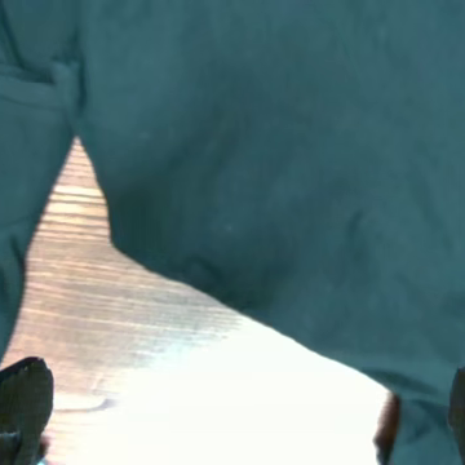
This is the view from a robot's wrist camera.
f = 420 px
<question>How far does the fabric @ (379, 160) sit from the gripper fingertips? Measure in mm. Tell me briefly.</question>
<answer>Distance from the fingertips to the fabric @ (379, 160): 230 millimeters.</answer>
